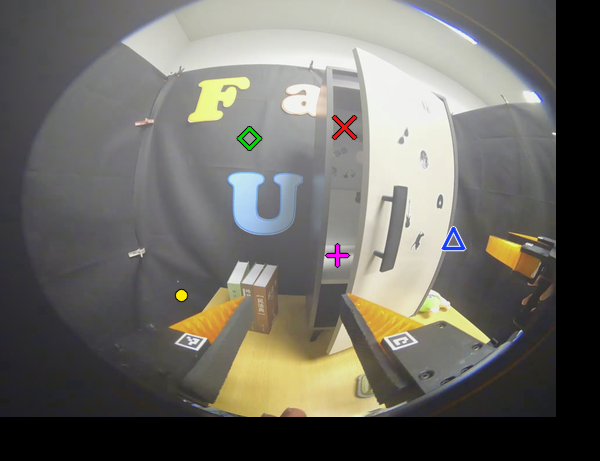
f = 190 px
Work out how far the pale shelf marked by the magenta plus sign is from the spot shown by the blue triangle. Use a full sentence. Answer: Measured in 3D, the distance from the pale shelf marked by the magenta plus sign to the spot shown by the blue triangle is 99.3 centimeters.
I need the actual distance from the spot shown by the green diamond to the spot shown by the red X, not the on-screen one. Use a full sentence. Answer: Between the spot shown by the green diamond and the spot shown by the red X, the distance is 42.3 centimeters.
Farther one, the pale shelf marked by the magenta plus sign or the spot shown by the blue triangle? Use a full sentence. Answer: Of the pale shelf marked by the magenta plus sign and the spot shown by the blue triangle, the one farther from the camera is the spot shown by the blue triangle.
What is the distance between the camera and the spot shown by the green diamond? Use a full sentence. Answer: Seen from the camera, the spot shown by the green diamond lies at a depth of 78.5 centimeters.
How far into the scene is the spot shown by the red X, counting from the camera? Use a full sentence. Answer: From the lens, the spot shown by the red X is about 65.8 centimeters away.
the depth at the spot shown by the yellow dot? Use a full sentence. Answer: The spot shown by the yellow dot appears at a camera distance of 80.8 centimeters.
